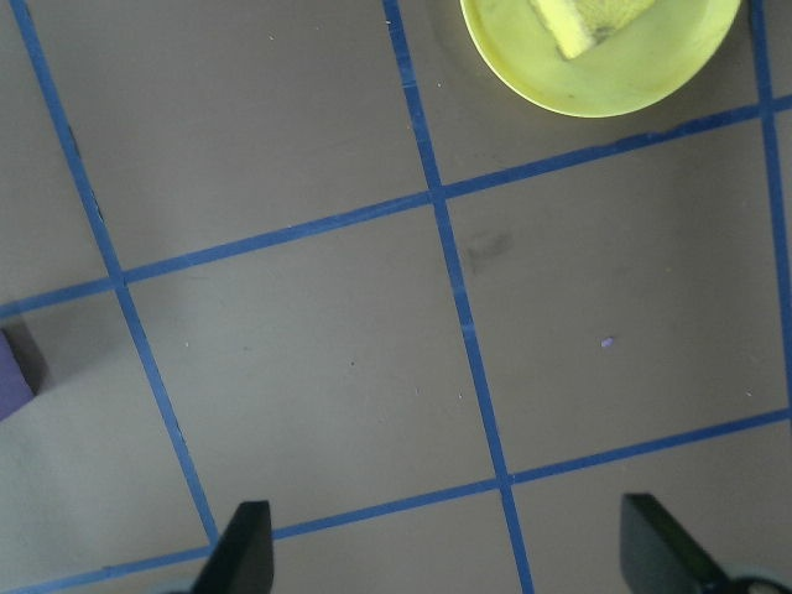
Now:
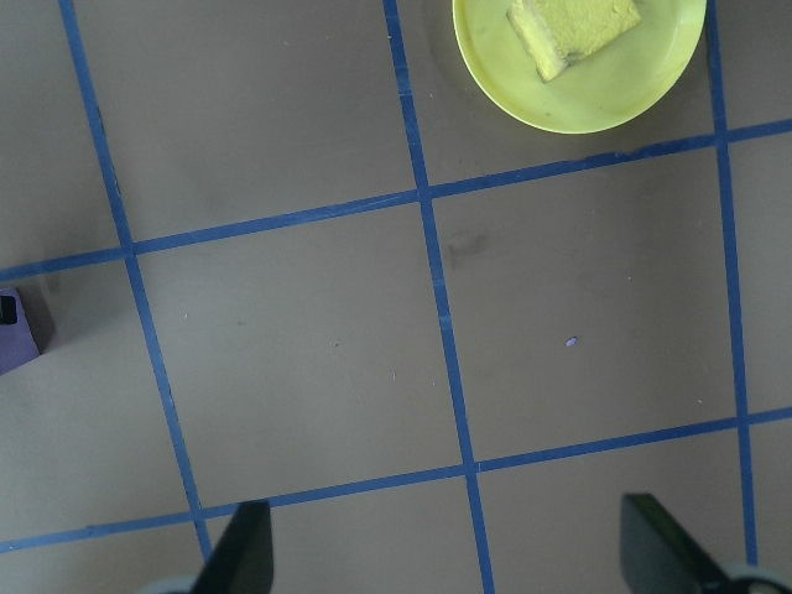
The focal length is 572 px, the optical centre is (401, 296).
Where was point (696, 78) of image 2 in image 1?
[736, 44]
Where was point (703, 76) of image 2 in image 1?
[745, 40]
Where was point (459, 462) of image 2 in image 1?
[492, 475]
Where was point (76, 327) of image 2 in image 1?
[70, 365]
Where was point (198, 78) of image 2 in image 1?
[176, 83]
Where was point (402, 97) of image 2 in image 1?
[406, 88]
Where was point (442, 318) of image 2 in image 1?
[465, 328]
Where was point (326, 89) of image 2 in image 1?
[320, 86]
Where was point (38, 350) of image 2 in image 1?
[33, 393]
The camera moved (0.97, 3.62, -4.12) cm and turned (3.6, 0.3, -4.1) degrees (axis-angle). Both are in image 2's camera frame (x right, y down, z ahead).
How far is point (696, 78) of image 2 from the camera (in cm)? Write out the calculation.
Match in image 1: (736, 44)
Lens distortion: small
With the camera's turn undone = (736, 44) rotated by (-3.6, -0.3, 4.1) degrees = (740, 110)
Disparity in x = 740 - 696 = 44 px
Pixels from centre = 740 - 401 = 339 px
Depth = (focal length * move right - pixels from centre * move ahead) / disparity = (572 * 0.97 - 339 * (-4.12)) / 44 = (554.84 - (-1396.68)) / 44 = 1951.52 / 44 = 44.4 cm
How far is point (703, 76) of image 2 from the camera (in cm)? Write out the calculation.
Match in image 1: (745, 40)
Lens distortion: small
With the camera's turn undone = (745, 40) rotated by (-3.6, -0.3, 4.1) degrees = (748, 107)
Disparity in x = 748 - 703 = 45 px
Pixels from centre = 748 - 401 = 347 px
Depth = (focal length * move right - pixels from centre * move ahead) / disparity = (572 * 0.97 - 347 * (-4.12)) / 45 = (554.84 - (-1429.64)) / 45 = 1984.48 / 45 = 44.1 cm
